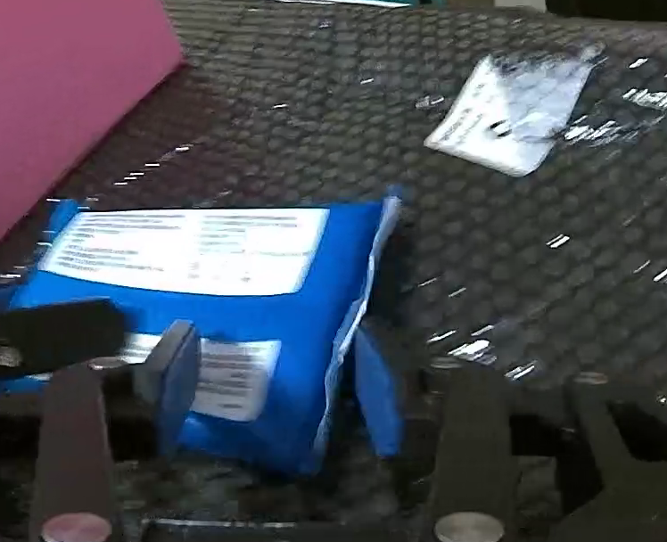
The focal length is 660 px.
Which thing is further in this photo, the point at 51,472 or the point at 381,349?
the point at 381,349

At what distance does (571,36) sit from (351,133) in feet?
0.280

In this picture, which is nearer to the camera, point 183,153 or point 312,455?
point 312,455

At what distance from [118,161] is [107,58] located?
0.160 feet

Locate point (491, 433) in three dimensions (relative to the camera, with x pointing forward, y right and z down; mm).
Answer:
(81, 20, 21)

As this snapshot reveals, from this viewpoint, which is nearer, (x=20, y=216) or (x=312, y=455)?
(x=312, y=455)

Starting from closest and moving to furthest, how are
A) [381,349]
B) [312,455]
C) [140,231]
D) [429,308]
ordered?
[381,349]
[312,455]
[429,308]
[140,231]

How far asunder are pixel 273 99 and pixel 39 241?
11.3 cm

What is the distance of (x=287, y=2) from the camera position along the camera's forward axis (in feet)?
1.032

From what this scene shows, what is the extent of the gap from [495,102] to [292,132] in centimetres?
7.7

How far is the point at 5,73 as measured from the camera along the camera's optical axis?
0.788 feet

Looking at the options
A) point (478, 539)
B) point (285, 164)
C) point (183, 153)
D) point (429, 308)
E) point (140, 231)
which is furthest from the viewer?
point (183, 153)

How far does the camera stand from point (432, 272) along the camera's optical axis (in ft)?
0.591

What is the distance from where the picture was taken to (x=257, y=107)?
10.32 inches

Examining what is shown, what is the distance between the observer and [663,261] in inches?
6.11

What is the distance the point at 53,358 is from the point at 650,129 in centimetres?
17.3

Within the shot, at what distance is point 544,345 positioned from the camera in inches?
6.12

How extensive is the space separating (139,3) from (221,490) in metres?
0.225

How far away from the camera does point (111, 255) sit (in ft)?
0.650

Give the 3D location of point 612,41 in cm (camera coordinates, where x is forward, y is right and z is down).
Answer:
(20.1, 9.5, -7.4)

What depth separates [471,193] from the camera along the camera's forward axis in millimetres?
191

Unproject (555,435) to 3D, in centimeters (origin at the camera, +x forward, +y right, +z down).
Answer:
(8.6, 3.1, 2.3)

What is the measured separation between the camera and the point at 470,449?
0.077 m
